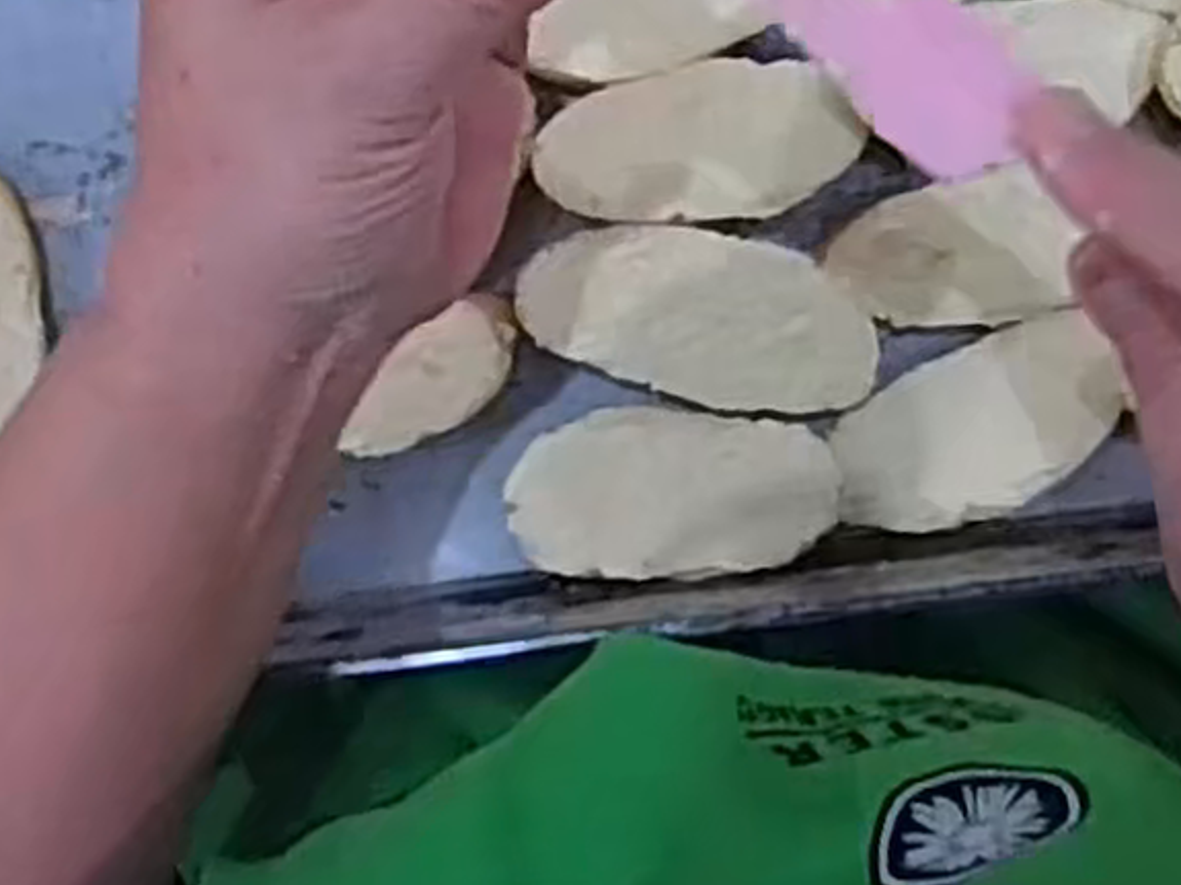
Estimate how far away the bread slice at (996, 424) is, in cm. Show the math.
Endpoints: (843, 495), (1122, 371)
Actual size ≈ 8.1 cm
Size in pixels = √((1122 − 843)² + (495 − 371)²) = 305 px
Focal length ≈ 1520 px
Depth = focal length × actual size / size in pixels = 1520 × 8.1 / 305 = 40.4 cm
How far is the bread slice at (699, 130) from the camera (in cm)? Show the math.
Endpoints: (536, 141), (867, 141)
Actual size ≈ 8.6 cm
Size in pixels = 867 − 536 = 331 px
Depth = focal length × actual size / size in pixels = 1520 × 8.6 / 331 = 39.5 cm
